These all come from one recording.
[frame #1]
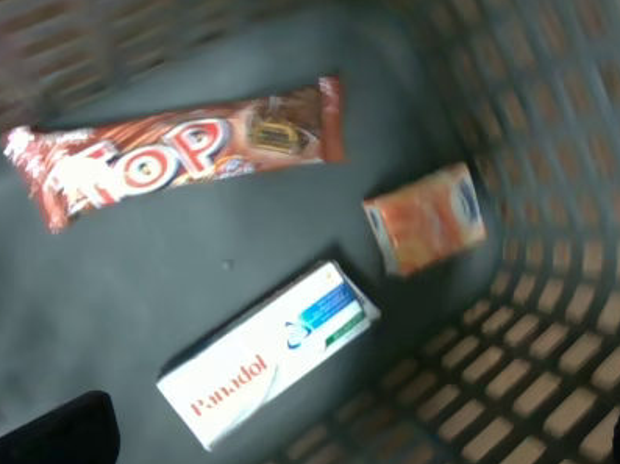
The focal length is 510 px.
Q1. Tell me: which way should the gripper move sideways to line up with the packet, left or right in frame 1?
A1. left

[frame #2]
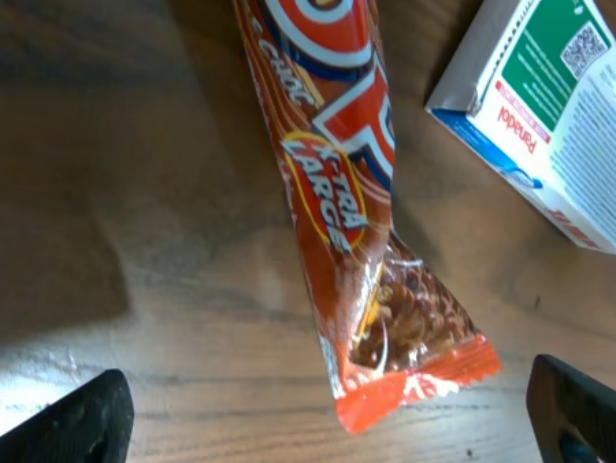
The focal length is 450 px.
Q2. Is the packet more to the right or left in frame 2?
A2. right

